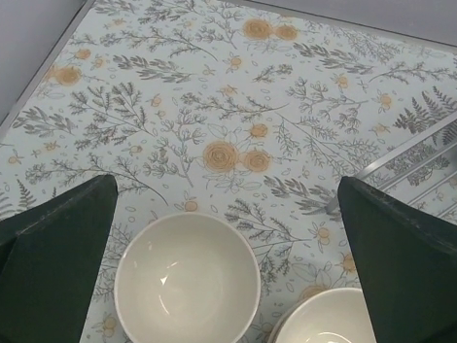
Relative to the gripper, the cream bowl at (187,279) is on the left.
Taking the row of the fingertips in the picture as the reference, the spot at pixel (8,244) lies below it.
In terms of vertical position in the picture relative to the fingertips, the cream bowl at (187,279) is further down.
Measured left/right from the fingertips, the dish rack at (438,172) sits 23 cm right.
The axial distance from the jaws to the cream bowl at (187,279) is 5 cm.
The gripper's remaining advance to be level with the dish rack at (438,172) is 16 cm.
